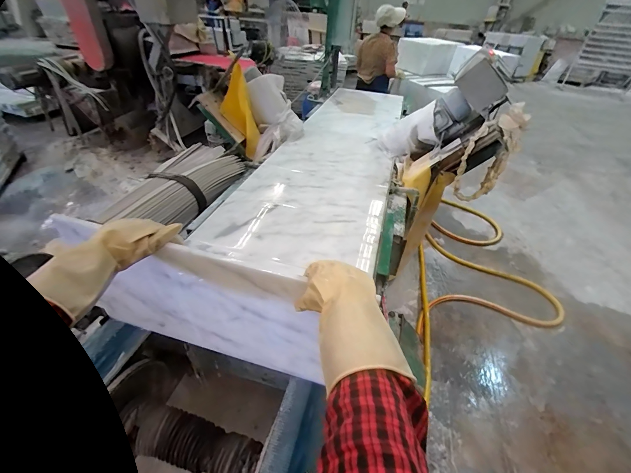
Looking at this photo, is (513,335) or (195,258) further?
(513,335)

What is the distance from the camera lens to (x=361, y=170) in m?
1.443

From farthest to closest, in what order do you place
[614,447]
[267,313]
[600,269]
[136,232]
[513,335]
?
[600,269], [513,335], [614,447], [267,313], [136,232]

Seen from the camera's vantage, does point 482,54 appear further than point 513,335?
No

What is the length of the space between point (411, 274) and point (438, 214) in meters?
0.849

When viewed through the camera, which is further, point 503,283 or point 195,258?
point 503,283

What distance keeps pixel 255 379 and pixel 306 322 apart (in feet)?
3.042

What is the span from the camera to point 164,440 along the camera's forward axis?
642 mm

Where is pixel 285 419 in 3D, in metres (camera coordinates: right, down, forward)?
(-0.058, 0.359, 0.583)

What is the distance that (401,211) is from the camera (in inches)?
50.92

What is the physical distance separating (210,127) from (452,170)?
71.26 inches

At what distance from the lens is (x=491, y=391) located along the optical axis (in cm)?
142.3

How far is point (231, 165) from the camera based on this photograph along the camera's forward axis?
144.4cm

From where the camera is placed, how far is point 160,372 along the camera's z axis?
837mm

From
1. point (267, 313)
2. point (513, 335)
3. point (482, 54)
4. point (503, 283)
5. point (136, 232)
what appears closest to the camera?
point (136, 232)

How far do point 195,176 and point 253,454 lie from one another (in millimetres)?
1093

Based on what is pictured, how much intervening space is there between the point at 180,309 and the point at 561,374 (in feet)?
6.001

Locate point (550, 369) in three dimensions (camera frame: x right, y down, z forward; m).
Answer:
(1.189, 0.673, 1.508)

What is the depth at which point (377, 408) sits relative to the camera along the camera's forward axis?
259 millimetres

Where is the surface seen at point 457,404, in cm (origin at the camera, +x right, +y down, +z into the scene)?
(64.8, 76.7, 135.8)

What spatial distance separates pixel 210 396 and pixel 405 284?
123.7cm

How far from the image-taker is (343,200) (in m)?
1.199

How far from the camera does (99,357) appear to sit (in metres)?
0.647
